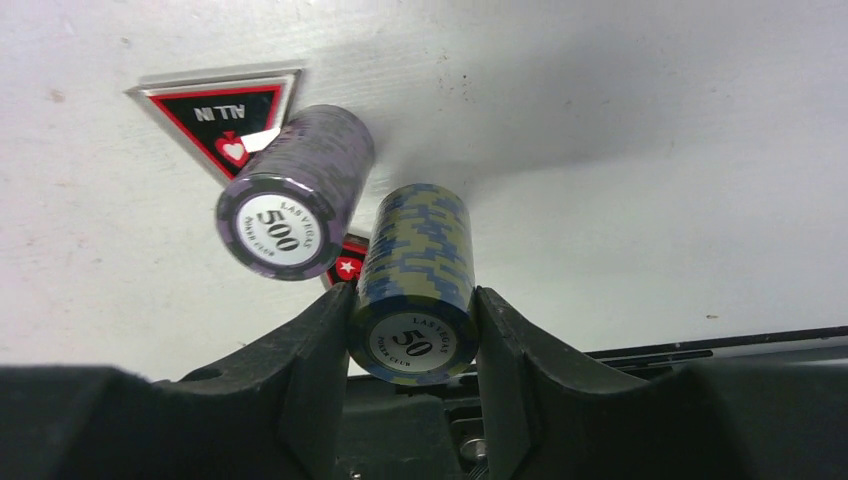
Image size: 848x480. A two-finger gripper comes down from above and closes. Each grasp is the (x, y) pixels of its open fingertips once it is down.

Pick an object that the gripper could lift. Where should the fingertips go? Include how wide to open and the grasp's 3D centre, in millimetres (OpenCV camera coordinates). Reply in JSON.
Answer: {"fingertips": [[197, 204], [405, 125]], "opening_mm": 87, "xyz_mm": [-45, -26, 155]}

